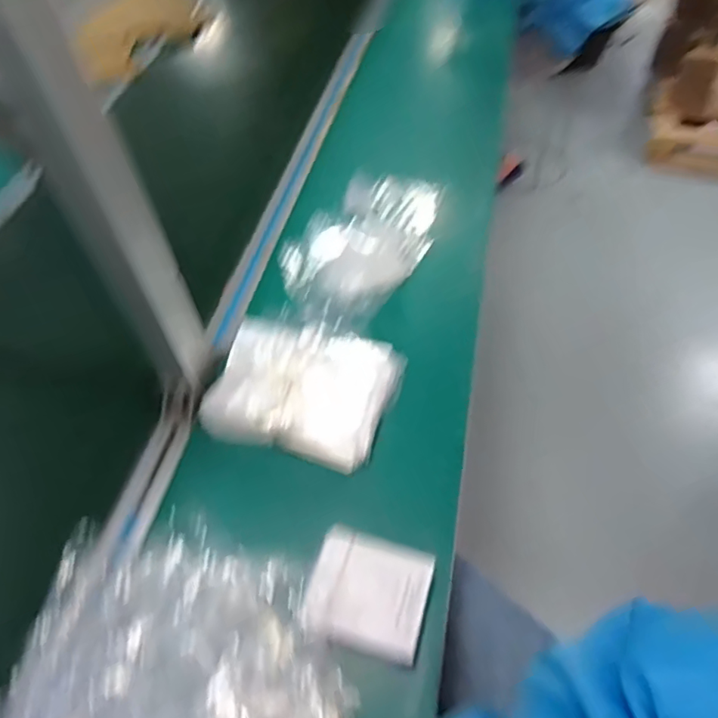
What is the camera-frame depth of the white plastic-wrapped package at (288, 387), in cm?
60.4
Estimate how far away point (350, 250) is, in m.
0.75
